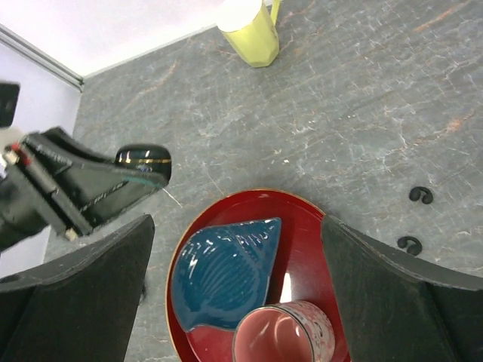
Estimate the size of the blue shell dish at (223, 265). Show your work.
True size ≈ 14.6 cm
Opposite edges: (224, 225), (230, 330)
Size in the image = sqrt((230 - 224)^2 + (330 - 225)^2) = 105 px
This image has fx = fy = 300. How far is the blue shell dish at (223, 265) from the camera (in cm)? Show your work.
Distance from the camera = focal length * true size / size in the image = 300 * 14.6 / 105 = 41.7 cm
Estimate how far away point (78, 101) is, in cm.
84.8
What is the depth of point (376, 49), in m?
0.464
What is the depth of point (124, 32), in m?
0.720
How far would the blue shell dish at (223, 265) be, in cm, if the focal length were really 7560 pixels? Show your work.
Distance from the camera = focal length * true size / size in the image = 7560 * 14.6 / 105 = 1051.2 cm
